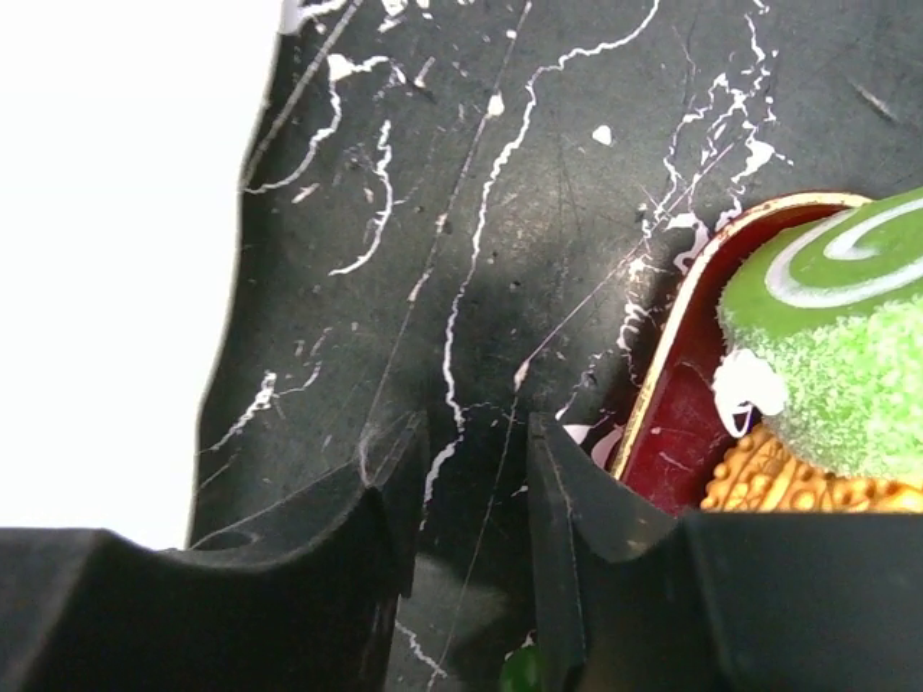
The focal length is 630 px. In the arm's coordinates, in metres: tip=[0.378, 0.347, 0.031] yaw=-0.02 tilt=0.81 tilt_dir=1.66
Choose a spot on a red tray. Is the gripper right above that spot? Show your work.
Red tray: at (677, 440)
Where the gripper would land: (479, 418)
Error right in the image ~ 0.049 m
Error up in the image ~ -0.004 m
Image right, in the arm's axes = (cos(yaw), sin(yaw)) = (cos(-0.02), sin(-0.02)) = (1.000, -0.020)
Image up, in the arm's axes = (-sin(yaw), cos(yaw)) = (0.020, 1.000)
Move = error right * image right + error up * image up = 0.049 * (1.000, -0.020) + (-0.004) * (0.020, 1.000) = (0.049, -0.005) m
New position = tip + move = (0.378, 0.347) + (0.049, -0.005) = (0.427, 0.342) m
Length of the move = sqrt(0.049**2 + (-0.005)**2) = 0.049 m
Lined up (within 0.02 m)? 0.049 >= 0.02, so no
